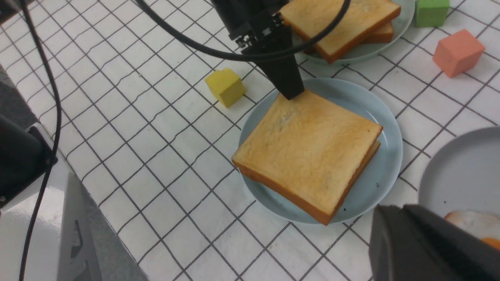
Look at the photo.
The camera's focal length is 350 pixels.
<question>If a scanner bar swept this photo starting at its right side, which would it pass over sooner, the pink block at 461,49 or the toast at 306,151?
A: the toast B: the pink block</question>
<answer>B</answer>
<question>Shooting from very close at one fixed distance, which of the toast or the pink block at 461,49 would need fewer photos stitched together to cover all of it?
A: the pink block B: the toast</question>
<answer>A</answer>
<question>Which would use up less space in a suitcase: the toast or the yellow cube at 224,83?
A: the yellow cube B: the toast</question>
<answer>A</answer>
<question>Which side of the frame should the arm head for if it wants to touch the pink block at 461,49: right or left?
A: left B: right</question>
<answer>B</answer>
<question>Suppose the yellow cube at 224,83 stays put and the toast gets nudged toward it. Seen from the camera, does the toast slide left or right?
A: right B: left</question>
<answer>B</answer>
